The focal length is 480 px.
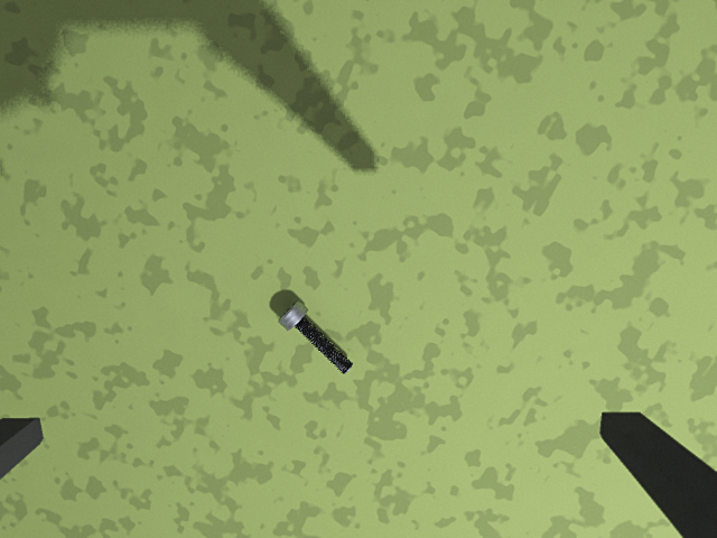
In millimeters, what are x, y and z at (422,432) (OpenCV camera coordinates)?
(27, 67, 198)

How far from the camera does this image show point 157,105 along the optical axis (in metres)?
0.177

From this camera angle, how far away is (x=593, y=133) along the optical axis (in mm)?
173

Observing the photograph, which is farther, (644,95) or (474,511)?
(474,511)

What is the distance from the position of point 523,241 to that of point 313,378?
0.098 metres

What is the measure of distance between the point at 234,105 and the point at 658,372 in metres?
0.192

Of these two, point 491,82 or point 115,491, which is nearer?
point 491,82

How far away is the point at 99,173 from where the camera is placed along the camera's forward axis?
0.598 feet

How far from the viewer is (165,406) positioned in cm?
20.1

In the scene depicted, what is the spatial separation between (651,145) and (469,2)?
8.2 cm

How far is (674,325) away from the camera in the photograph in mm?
185

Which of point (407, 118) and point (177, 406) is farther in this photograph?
point (177, 406)

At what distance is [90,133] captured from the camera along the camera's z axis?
0.180 m

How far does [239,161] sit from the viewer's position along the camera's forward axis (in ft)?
0.589

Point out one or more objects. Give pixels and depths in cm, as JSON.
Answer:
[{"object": "bolt", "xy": [314, 335], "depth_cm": 18.4}]

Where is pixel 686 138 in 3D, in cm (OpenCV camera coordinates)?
(11.7, -4.7, 17.2)

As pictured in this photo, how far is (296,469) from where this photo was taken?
8.03 inches

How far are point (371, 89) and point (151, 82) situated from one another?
0.262 feet
